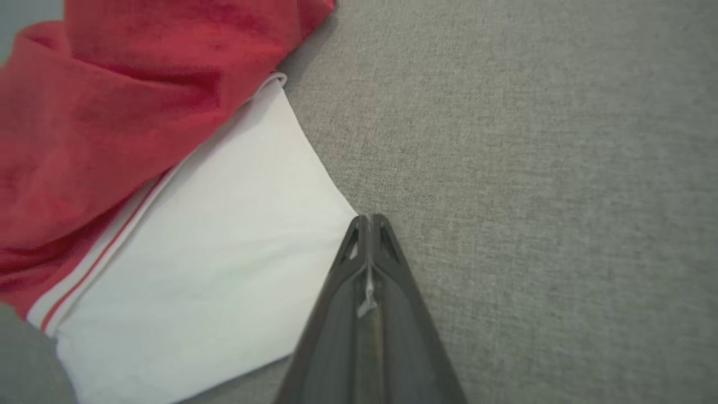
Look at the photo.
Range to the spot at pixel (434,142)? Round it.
about 11 cm
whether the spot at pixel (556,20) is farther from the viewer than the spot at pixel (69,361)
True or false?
true
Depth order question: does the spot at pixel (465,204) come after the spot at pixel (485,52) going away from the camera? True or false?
false
